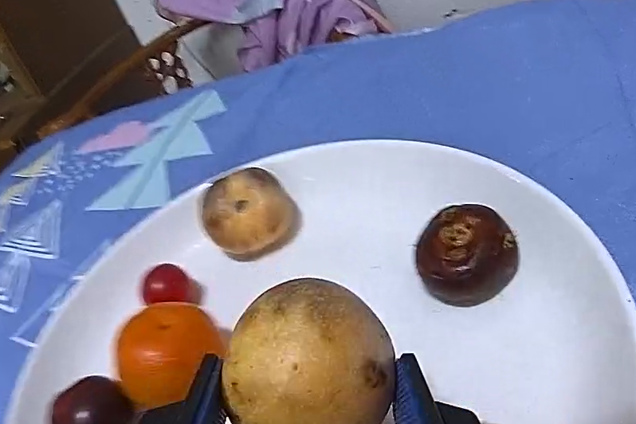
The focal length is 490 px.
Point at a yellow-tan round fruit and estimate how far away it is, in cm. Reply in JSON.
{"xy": [307, 367], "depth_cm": 10.2}
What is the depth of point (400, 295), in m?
0.21
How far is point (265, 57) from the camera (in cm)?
92.9
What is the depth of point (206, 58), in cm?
124.7
